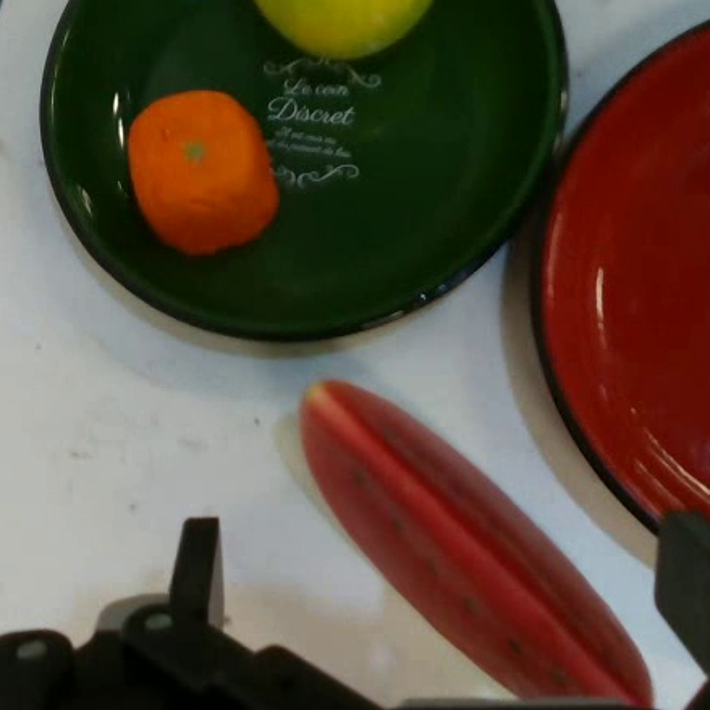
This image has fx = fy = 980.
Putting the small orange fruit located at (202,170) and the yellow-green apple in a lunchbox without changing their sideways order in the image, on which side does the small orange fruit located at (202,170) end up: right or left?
Left.
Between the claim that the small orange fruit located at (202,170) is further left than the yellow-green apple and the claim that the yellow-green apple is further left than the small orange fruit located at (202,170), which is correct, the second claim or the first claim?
The first claim.
